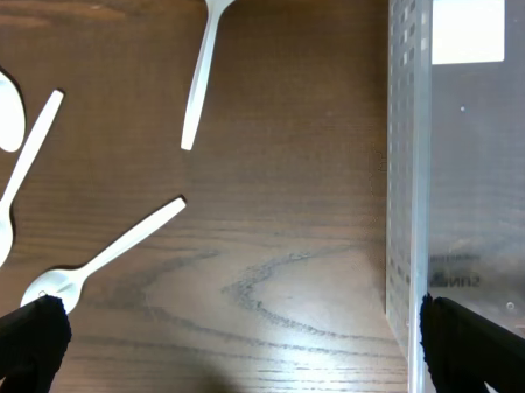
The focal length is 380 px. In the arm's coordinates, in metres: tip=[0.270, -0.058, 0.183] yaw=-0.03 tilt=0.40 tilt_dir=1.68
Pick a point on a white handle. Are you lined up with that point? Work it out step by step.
White handle: pixel (43, 123)
Spot straight below the gripper: (253, 213)
Error right in the image ≈ -0.165 m
Error up in the image ≈ 0.069 m
Image right, in the arm's axes = (cos(yaw), sin(yaw)) = (cos(-0.03), sin(-0.03)) = (1.000, -0.030)
Image up, in the arm's axes = (-sin(yaw), cos(yaw)) = (0.030, 1.000)
Move = error right × image right + error up × image up = -0.165 × (1.000, -0.030) + 0.069 × (0.030, 1.000) = (-0.163, 0.074) m
Target = tip + move = (0.270, -0.058) + (-0.163, 0.074) = (0.107, 0.016) m
Distance to move = √((-0.163)² + 0.074²) = 0.179 m
Lined up (within 0.02 m)? 0.179 ≥ 0.02, so no
